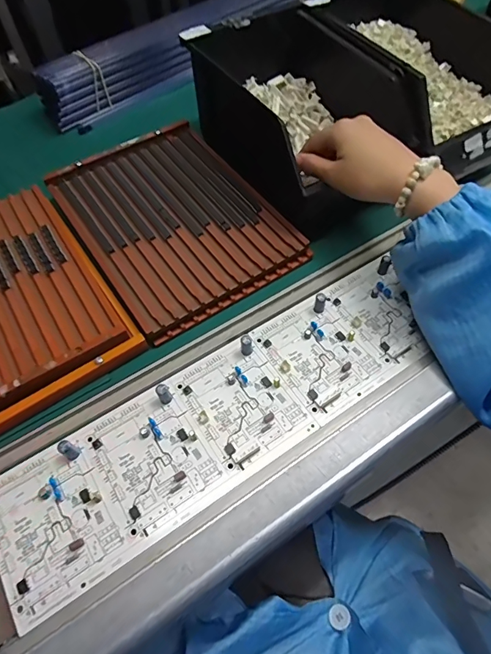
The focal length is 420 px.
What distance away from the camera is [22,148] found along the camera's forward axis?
596 mm

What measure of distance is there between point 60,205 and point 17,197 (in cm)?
5.0

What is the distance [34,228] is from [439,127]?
1.473 ft

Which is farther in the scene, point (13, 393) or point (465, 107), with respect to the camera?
point (465, 107)

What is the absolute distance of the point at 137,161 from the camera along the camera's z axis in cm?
48.4

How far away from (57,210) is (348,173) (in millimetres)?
304

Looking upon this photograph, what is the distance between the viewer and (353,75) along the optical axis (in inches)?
17.95

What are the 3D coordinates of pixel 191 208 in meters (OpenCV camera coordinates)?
(-0.057, -0.124, 0.443)

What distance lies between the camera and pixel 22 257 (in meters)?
0.417

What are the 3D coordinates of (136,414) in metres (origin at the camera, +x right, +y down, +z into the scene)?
(-0.094, 0.076, 0.365)

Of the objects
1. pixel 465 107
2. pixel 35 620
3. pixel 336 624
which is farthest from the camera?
pixel 465 107

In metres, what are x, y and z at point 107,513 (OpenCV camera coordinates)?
(-0.104, 0.141, 0.322)

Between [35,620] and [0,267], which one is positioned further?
[0,267]

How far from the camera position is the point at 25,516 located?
0.324 metres

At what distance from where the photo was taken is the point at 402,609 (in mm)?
380

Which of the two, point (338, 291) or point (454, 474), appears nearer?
point (338, 291)

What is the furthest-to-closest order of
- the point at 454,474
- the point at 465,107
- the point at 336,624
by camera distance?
1. the point at 454,474
2. the point at 465,107
3. the point at 336,624

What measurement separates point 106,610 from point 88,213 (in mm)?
354

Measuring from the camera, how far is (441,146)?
1.454 ft

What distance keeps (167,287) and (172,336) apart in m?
0.047

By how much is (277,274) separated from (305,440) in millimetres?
165

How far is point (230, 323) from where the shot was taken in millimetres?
404

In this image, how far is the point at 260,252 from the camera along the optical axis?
41.4cm
